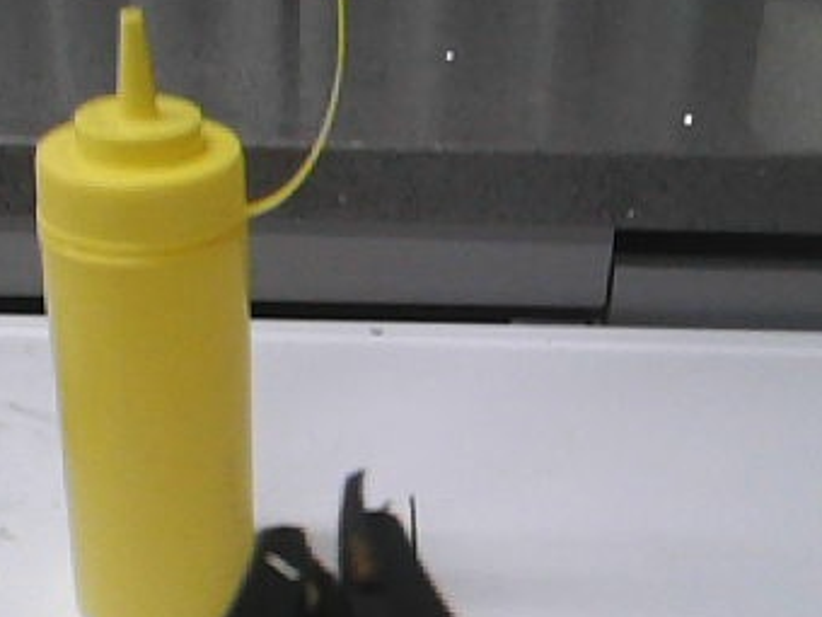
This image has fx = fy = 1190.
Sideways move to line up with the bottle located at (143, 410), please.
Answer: Close to 5.5 centimeters left.
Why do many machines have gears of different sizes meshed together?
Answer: Gears of different sizes change the speed and turning force passed from one shaft to another.
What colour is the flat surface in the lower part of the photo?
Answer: White
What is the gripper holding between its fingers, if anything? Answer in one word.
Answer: Nothing
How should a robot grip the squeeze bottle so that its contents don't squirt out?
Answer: Grip it gently around the body and keep it upright, without squeezing hard.
